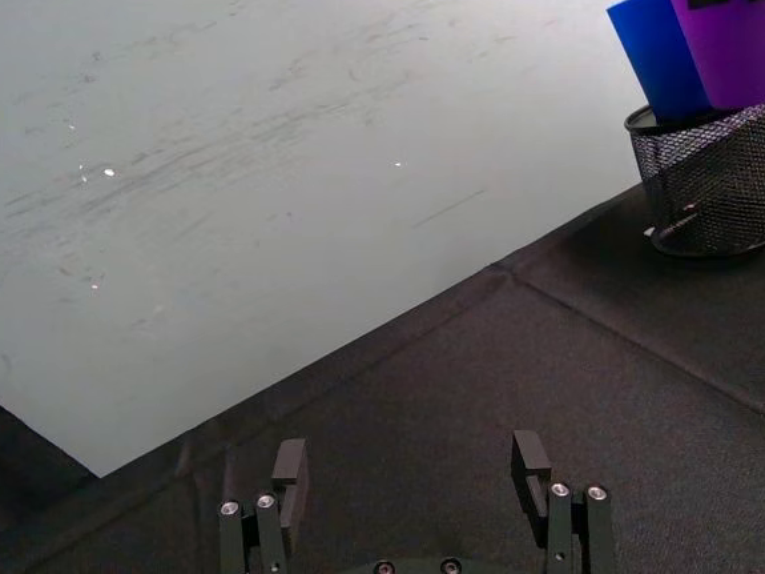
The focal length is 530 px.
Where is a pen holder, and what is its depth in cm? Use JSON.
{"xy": [707, 180], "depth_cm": 32.9}
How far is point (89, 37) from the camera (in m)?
0.555
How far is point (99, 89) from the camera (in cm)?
57.3
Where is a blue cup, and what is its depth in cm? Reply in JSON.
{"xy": [653, 47], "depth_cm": 32.0}
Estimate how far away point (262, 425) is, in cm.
38.8
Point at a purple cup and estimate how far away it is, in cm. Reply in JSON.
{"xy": [747, 35], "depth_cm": 28.2}
